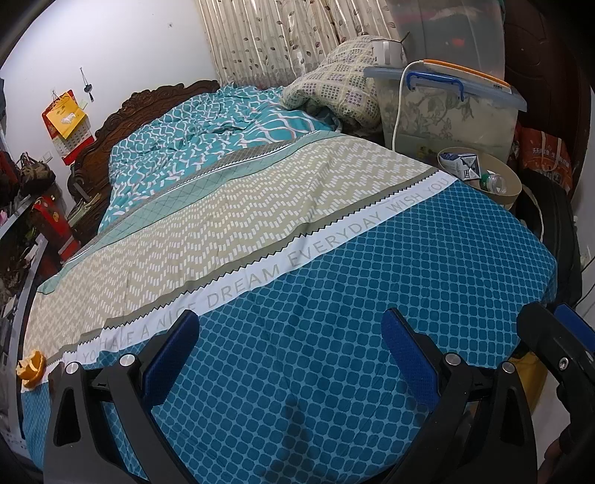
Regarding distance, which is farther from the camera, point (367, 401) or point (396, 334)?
point (367, 401)

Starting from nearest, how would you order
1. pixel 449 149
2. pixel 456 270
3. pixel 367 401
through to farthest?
pixel 367 401
pixel 456 270
pixel 449 149

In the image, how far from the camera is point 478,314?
0.169 meters

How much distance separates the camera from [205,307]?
25.7 centimetres

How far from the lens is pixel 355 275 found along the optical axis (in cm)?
24.3

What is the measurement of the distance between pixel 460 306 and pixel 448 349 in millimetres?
51

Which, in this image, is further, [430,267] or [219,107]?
[219,107]

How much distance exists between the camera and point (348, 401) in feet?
0.509

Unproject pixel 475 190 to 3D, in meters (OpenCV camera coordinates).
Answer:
(0.306, -0.099, 0.282)

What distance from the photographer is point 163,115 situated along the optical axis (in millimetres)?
1634

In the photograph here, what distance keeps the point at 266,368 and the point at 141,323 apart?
0.194m

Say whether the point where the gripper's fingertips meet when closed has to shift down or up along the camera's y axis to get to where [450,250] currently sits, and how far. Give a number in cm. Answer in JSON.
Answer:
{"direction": "up", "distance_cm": 3.5}

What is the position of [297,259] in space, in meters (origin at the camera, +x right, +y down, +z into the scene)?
(0.007, 0.011, 0.280)

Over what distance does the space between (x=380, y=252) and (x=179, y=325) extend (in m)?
0.230

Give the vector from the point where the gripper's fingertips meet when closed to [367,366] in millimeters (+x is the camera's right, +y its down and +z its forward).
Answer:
(66, 66, 43)

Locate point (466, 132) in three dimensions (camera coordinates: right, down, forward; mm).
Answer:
(445, -298, 397)

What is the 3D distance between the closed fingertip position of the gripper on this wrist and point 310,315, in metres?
0.098

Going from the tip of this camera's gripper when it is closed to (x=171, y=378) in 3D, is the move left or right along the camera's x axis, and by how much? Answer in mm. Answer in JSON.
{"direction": "left", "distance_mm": 50}

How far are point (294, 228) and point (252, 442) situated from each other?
0.268 metres

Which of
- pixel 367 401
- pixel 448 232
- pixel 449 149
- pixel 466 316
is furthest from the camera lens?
pixel 449 149

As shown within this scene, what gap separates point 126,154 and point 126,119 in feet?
1.554

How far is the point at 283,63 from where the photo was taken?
131.3 centimetres

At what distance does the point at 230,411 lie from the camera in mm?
165

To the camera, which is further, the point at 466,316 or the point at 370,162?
the point at 370,162

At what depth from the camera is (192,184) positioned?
544mm

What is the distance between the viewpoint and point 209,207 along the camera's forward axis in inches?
17.28

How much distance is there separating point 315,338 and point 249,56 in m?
2.208
